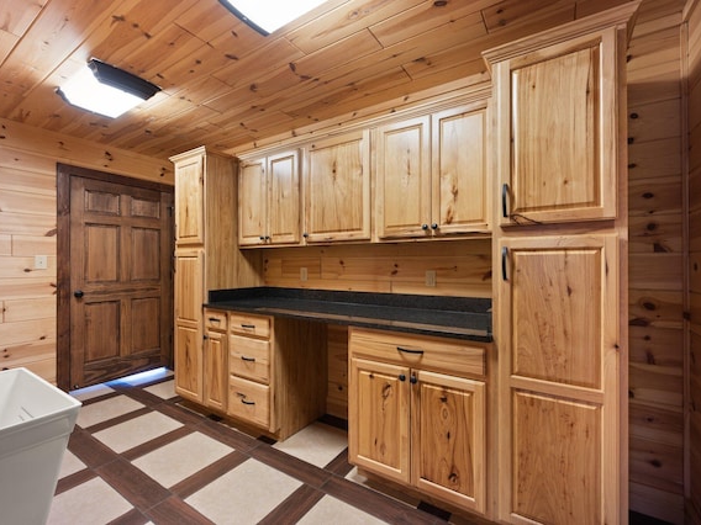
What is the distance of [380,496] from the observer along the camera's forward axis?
177 centimetres

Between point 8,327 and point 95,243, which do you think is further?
point 95,243

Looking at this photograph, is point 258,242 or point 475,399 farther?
point 258,242

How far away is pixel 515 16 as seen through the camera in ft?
5.11

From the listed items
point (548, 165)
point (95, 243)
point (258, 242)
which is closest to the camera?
point (548, 165)

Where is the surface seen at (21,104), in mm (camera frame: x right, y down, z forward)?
(-2445, -1181, 2533)

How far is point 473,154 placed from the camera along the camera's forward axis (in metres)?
1.81

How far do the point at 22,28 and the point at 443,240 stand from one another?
97.2 inches

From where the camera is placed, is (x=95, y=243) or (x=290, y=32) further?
(x=95, y=243)

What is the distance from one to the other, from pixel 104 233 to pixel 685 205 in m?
4.41

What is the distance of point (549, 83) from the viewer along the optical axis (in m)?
1.36

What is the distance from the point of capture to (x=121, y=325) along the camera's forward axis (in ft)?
11.4

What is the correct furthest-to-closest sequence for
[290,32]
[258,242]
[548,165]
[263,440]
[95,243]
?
[95,243] > [258,242] > [263,440] > [290,32] > [548,165]

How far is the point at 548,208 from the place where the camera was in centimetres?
137

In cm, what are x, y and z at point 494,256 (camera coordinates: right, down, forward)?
(66, -3, 150)

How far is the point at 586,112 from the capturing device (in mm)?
1298

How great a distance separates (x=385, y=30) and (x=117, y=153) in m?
3.11

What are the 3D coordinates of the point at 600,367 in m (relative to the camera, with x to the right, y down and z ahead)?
(0.98, 0.41, 1.28)

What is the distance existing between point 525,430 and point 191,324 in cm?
246

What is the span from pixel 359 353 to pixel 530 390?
85 centimetres

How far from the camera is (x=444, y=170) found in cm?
189

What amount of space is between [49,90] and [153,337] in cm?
243

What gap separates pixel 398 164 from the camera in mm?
2062
